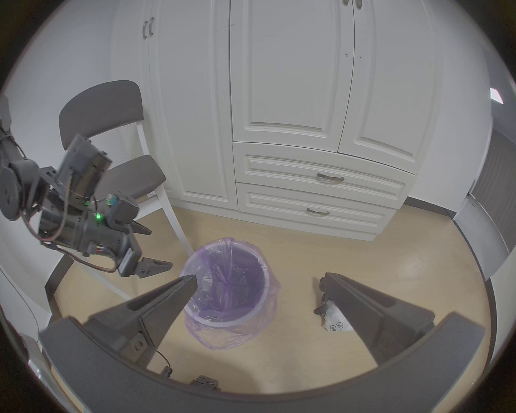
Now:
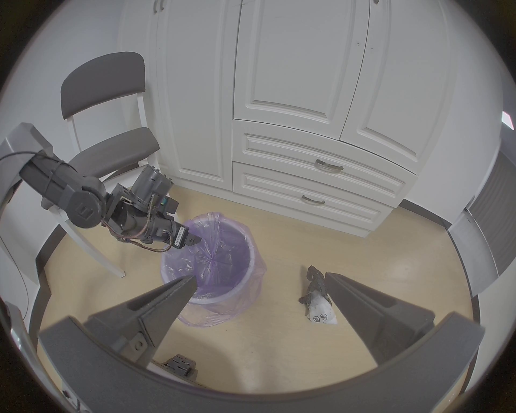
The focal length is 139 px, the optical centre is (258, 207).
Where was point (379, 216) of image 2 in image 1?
[383, 219]
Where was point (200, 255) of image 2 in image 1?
[216, 281]
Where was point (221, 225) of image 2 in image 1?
[234, 250]
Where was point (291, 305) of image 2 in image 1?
[307, 317]
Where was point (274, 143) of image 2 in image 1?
[275, 161]
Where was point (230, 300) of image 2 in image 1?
[251, 321]
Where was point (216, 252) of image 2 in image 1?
[231, 277]
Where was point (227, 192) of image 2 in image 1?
[233, 211]
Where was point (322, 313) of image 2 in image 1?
[337, 321]
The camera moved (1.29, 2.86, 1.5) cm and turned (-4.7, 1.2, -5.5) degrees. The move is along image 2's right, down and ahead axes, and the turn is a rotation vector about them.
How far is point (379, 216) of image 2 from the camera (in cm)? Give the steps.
In image 1: (383, 219)
Lens distortion: too large to triangulate
Depth by eye ≈ 55.3 cm
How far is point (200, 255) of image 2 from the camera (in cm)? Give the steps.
In image 1: (216, 281)
Lens distortion: too large to triangulate
Depth by eye ≈ 37.2 cm
